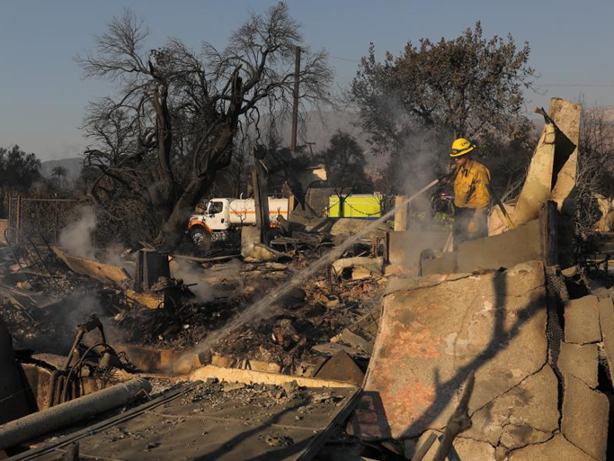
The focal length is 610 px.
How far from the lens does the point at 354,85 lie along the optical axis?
92.1 feet

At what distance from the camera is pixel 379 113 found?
92.5 feet

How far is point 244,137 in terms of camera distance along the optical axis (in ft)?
77.4

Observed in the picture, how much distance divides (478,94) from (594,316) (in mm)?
21294

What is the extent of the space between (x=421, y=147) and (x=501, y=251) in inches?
808

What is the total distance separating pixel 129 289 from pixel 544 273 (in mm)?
7544

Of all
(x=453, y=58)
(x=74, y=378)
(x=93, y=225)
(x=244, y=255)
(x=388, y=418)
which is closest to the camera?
(x=388, y=418)

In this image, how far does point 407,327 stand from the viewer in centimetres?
513

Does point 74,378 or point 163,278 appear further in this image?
point 163,278

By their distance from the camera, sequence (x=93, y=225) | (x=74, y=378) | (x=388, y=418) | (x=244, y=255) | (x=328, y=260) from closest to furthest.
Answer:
(x=388, y=418) < (x=74, y=378) < (x=328, y=260) < (x=244, y=255) < (x=93, y=225)

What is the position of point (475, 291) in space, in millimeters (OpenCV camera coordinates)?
(1401, 506, 5069)

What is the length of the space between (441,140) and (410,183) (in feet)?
12.4

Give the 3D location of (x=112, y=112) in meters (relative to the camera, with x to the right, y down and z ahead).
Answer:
(-7.66, -4.63, 24.06)

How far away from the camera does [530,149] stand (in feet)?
74.2

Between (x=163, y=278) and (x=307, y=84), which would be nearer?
(x=163, y=278)

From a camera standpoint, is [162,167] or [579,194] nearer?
[579,194]

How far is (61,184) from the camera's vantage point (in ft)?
145

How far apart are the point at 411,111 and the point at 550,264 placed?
21105mm

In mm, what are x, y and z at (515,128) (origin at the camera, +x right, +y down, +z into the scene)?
(8247, -4035, 24048)

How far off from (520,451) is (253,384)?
221 centimetres

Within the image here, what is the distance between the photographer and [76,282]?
12119mm

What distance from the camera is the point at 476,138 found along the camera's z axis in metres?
25.2

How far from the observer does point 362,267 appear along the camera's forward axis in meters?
12.1
